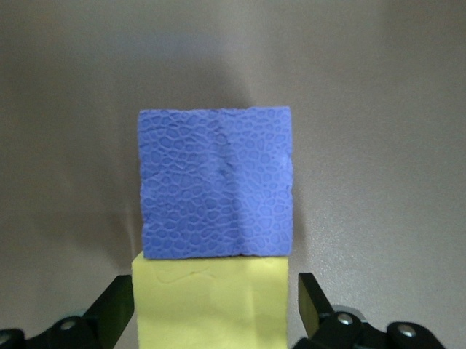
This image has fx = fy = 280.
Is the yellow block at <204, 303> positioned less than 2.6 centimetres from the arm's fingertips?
no
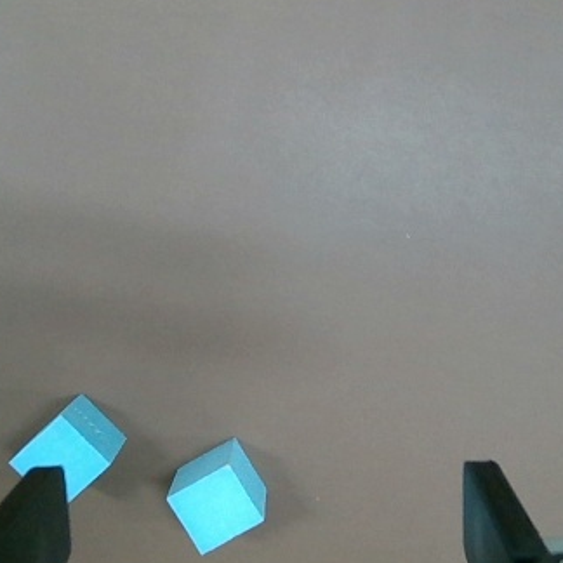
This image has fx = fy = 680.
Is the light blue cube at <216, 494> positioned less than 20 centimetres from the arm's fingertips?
no
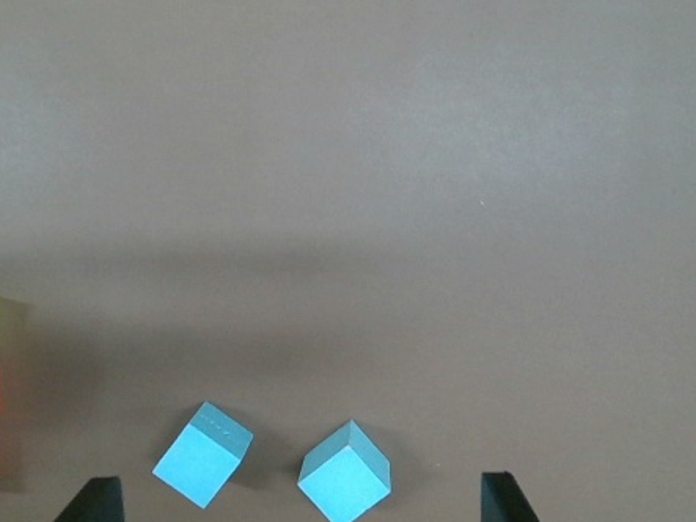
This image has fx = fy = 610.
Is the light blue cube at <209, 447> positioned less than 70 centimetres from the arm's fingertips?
yes
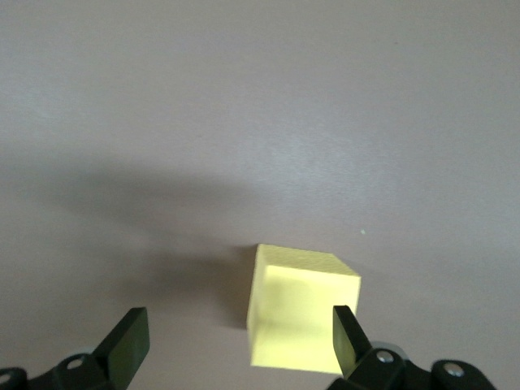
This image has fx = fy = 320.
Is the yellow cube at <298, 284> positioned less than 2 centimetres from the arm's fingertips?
no
